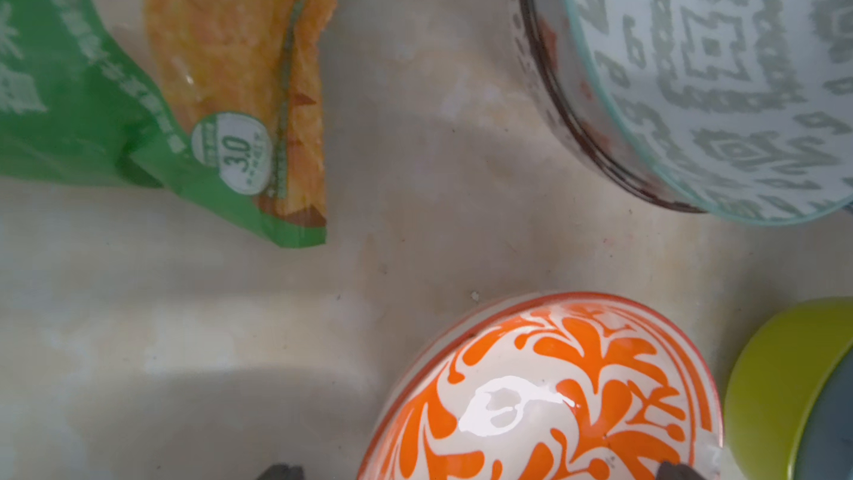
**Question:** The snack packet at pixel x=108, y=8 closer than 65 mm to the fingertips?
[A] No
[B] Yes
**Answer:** [A] No

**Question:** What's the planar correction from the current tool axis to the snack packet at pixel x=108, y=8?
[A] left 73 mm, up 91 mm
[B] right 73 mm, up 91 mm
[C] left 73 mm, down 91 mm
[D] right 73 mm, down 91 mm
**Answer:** [A] left 73 mm, up 91 mm

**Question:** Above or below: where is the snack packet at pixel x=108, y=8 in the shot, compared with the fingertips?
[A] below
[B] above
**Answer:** [B] above

